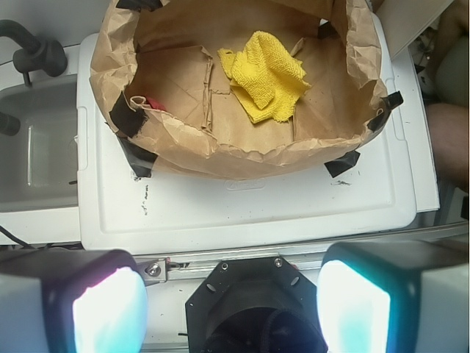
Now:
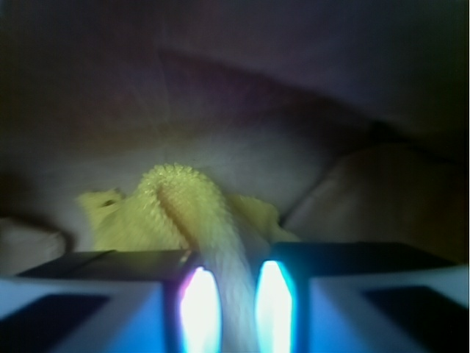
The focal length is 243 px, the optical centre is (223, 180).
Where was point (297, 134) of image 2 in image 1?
[293, 35]
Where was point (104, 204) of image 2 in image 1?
[227, 53]
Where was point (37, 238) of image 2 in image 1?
[202, 62]
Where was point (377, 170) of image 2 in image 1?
[320, 47]
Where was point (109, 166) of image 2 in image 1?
[230, 41]
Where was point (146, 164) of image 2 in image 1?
[242, 41]
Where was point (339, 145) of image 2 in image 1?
[308, 39]
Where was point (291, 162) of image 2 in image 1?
[291, 44]
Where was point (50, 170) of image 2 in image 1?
[208, 41]
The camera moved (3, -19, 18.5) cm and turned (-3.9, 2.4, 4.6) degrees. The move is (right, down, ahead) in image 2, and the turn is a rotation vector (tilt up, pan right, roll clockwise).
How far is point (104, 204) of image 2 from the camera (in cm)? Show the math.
Same point in image 1: (227, 53)
Lens distortion: small
With the camera's turn undone = (227, 53) rotated by (3.9, -2.4, -4.6) degrees = (205, 31)
Disparity in y = 31 - 204 = -173 px
Pixels from centre = 31 - 180 = -149 px
Depth = (focal length * move down - pixels from centre * move ahead) / disparity = (243 * (-19) - (-149) * 18.5) / (-173) = (-4617 - (-2756.5)) / (-173) = -1860.5 / (-173) = 10.8 cm
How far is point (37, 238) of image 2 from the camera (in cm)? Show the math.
Same point in image 1: (202, 62)
Lens distortion: too large to triangulate
Depth by eye ≈ 10.1 cm
